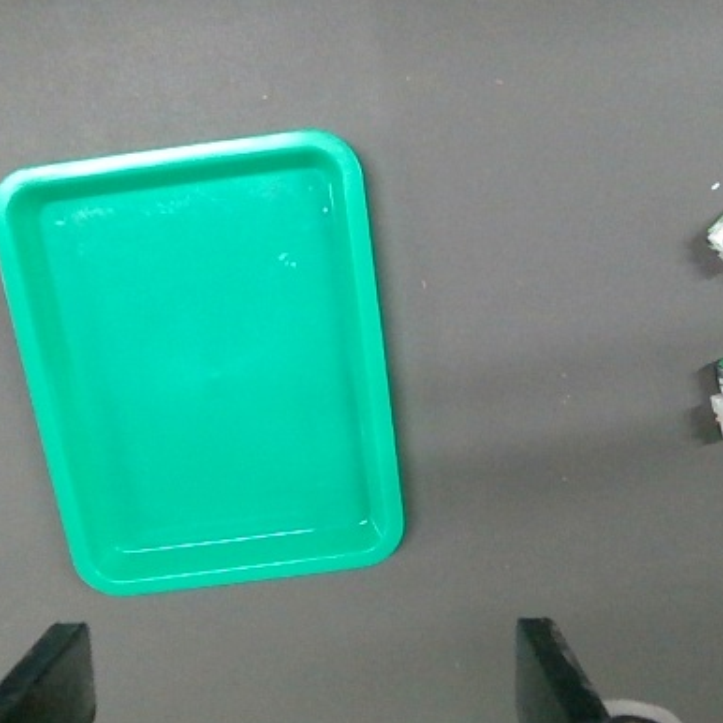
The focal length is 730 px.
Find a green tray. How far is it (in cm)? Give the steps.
Position in the image: (193, 309)
Endpoints: (170, 150), (226, 582)
Size in the image = √((226 − 170)² + (582 − 150)²) = 436 px
Real size ≈ 32.9 cm
Depth = focal length × real size ÷ size in the image = 730 × 32.9 ÷ 436 = 55.1 cm
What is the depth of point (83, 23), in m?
0.500
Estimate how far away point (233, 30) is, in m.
0.503
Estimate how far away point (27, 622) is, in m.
0.614
